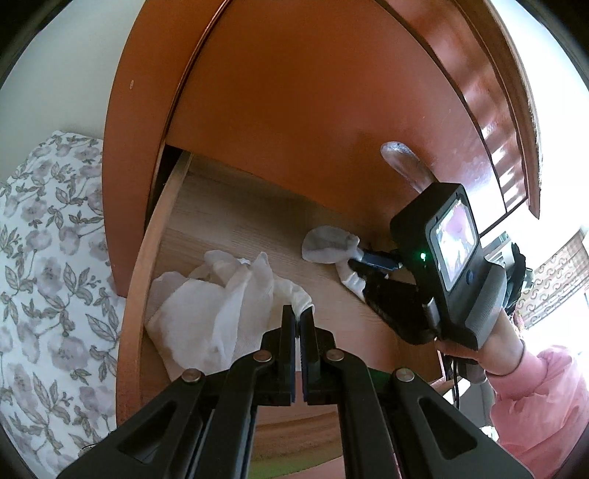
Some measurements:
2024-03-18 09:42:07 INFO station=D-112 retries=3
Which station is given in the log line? D-112
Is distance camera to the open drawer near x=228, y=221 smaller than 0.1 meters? No.
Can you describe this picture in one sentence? A wide-angle view past black gripper jaws shows an open wooden drawer with crumpled white cloth inside, while a hand in a pink sleeve holds a black device with a screen on the right.
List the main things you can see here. Wooden drawer, white cloth, black gripper, black device with a screen, hand, floral-patterned fabric
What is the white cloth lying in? An open wooden drawer
